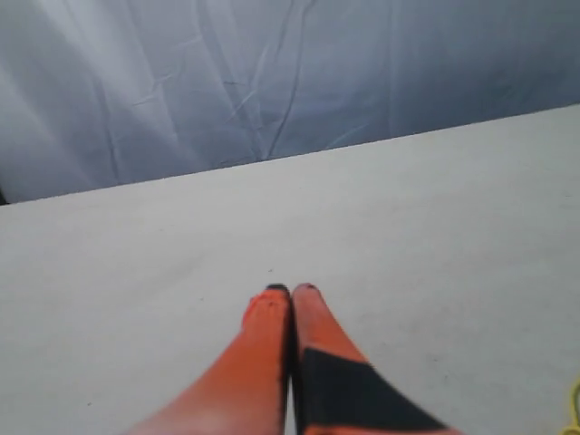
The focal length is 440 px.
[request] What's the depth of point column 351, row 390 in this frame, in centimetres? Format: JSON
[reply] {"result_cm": 7.1}
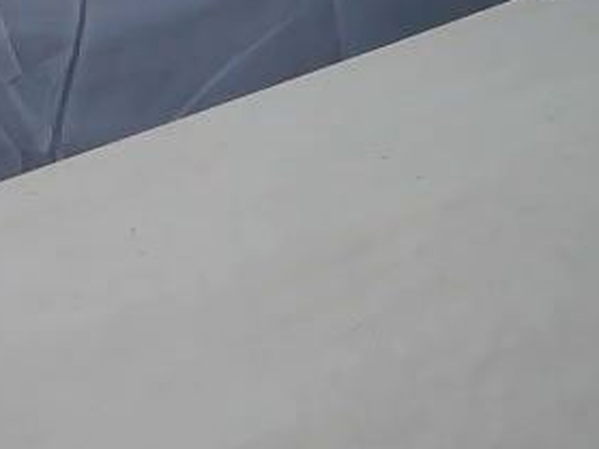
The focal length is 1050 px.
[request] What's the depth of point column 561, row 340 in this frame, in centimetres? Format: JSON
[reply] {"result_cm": 53.1}
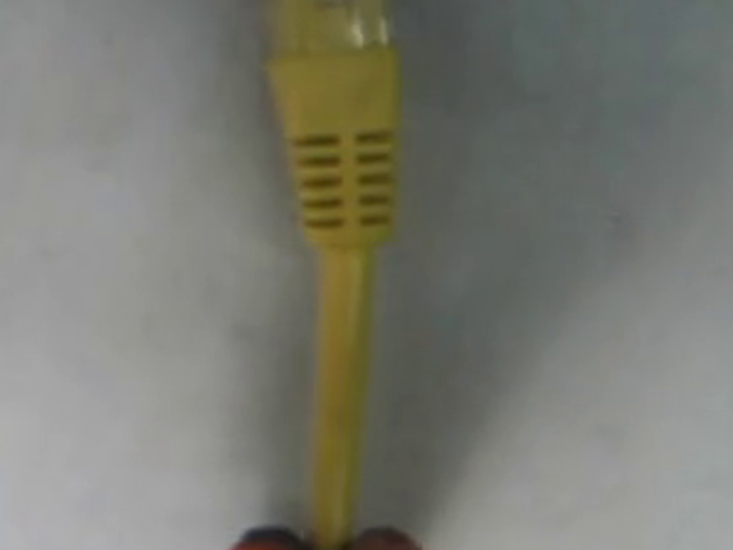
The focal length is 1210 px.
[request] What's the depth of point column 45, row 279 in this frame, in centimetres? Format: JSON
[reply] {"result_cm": 12.4}
